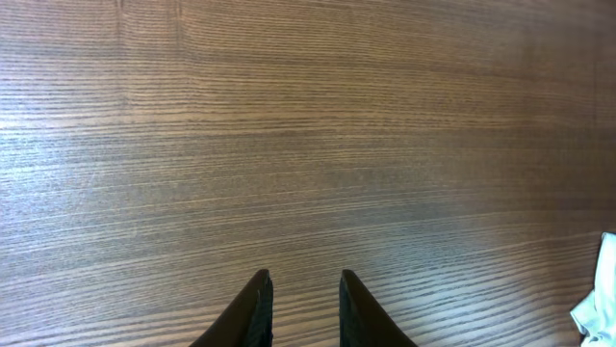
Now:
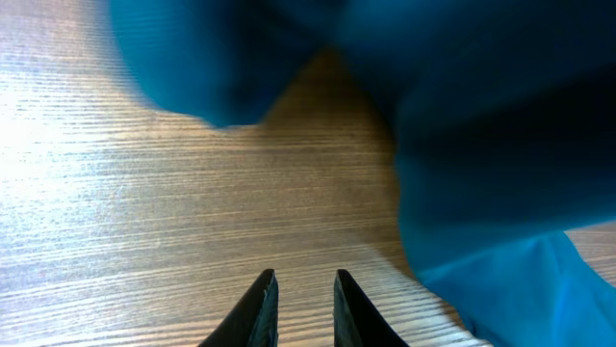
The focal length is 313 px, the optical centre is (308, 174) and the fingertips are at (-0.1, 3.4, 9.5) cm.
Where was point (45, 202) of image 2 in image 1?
[11, 193]
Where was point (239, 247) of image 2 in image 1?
[220, 234]
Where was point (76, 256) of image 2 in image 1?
[48, 248]
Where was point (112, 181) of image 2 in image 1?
[83, 169]
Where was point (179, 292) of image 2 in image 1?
[159, 281]
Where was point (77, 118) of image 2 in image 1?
[41, 102]
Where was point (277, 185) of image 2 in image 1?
[258, 170]
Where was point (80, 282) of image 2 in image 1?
[53, 275]
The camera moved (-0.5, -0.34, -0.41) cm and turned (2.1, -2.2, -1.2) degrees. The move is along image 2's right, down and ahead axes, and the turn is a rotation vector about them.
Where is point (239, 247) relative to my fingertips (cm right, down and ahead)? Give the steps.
In image 1: (220, 234)
Lens distortion: small
Corrected for the turn = (220, 234) rotated by (-2.1, 2.2, 1.2) degrees = (231, 244)
Shift in x = 231 - 239 = -8 px, too small to triangulate
Depth by eye ~ 22.8 cm
Right of the camera = (x - centre x) * depth / focal length = (239 - 308) * 22.8 / 313 = -5.0 cm
Down from the camera = (y - centre y) * depth / focal length = (247 - 174) * 22.8 / 313 = 5.3 cm
From the fingertips = (right, down, depth) - fingertips = (-5.0, 5.3, 22.8) - (-0.1, 3.4, 9.5) = (-4.9, 1.9, 13.3) cm
Would closing now pinch that exact spot? no
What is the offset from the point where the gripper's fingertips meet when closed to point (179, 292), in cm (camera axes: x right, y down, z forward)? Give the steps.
In image 1: (159, 281)
Lens distortion: small
Corrected for the turn = (159, 281) rotated by (-2.1, 2.2, 1.2) degrees = (169, 289)
Shift in x = 169 - 179 = -10 px
Pixels from centre = 169 - 308 = -139 px
Depth = (focal length * move right - pixels from centre * move ahead) / shift = (313 * (-0.5) - (-139) * (-0.41)) / (-10) = (-156.5 - 56.99) / (-10) = -213.49 / (-10) = 21.3 cm
Right of the camera = (x - centre x) * depth / focal length = (179 - 308) * 21.3 / 313 = -8.8 cm
Down from the camera = (y - centre y) * depth / focal length = (292 - 174) * 21.3 / 313 = 8.0 cm
From the fingertips = (right, down, depth) - fingertips = (-8.8, 8.0, 21.3) - (-0.1, 3.4, 9.5) = (-8.7, 4.6, 11.8) cm
Would closing now pinch that exact spot? no
